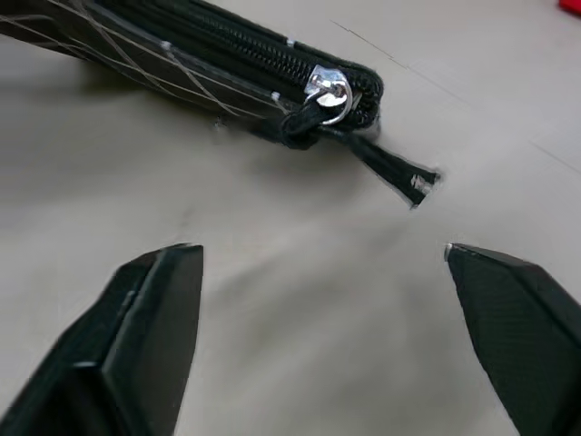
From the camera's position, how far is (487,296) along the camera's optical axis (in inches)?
3.22

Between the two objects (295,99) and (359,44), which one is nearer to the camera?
(295,99)

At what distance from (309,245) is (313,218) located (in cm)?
1.5

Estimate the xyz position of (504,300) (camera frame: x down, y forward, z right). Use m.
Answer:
(0.017, 0.075, 0.046)

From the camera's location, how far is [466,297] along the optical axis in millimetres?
92

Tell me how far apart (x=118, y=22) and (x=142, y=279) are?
14.1 centimetres

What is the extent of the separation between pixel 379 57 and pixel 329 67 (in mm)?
144

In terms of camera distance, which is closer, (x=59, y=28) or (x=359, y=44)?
(x=59, y=28)

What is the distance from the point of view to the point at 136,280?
0.068 meters

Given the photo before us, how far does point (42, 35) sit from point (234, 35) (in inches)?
4.78

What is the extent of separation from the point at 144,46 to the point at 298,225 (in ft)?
0.360

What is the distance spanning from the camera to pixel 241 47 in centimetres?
15.1

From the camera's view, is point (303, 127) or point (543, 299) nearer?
point (543, 299)

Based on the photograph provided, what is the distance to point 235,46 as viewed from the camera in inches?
5.96

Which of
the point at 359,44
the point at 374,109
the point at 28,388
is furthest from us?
the point at 359,44

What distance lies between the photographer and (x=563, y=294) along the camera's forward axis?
0.219ft

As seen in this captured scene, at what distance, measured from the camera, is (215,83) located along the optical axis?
0.540ft

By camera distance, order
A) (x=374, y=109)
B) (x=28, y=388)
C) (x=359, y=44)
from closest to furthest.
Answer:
(x=28, y=388), (x=374, y=109), (x=359, y=44)

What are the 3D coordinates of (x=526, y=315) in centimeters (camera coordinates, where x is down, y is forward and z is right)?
(1.9, 6.7, 4.6)

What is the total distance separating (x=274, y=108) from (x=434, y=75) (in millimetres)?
152

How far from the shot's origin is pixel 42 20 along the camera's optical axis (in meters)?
0.180

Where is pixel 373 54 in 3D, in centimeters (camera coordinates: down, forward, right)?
(-12.0, 26.3, 6.5)

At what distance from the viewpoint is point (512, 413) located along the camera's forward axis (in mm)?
73
